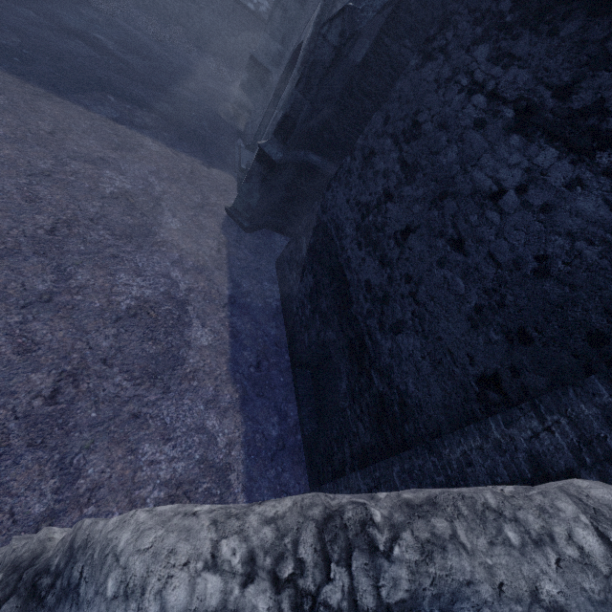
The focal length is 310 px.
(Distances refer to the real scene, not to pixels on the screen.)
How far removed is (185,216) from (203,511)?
309 inches

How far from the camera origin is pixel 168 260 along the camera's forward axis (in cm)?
688

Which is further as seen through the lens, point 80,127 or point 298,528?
point 80,127

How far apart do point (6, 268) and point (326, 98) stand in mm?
7124

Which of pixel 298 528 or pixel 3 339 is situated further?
pixel 3 339

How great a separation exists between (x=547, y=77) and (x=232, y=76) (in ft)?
61.1

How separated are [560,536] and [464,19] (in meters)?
6.44

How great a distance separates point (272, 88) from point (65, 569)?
13.3 m

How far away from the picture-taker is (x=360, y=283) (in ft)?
17.5

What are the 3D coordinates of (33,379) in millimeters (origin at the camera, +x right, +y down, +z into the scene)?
(-3831, 1030, 4309)

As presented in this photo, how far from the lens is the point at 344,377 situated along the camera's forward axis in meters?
5.21

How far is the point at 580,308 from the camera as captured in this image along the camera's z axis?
266 cm

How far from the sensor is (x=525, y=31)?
3715 millimetres

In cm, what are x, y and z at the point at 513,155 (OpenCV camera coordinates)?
(236, -171, 347)

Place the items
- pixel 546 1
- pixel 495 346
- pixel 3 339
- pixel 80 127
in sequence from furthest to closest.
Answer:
pixel 80 127 > pixel 3 339 > pixel 546 1 > pixel 495 346

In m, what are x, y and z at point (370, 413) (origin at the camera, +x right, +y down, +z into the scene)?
(0.96, 1.60, 4.54)

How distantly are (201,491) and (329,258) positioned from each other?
15.2 ft

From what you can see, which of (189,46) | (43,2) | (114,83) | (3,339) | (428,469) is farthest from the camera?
(189,46)

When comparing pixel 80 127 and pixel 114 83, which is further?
pixel 114 83

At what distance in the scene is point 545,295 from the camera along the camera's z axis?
2.91 metres

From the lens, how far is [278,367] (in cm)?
671

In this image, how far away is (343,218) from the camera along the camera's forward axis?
247 inches

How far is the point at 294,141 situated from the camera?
7430 mm
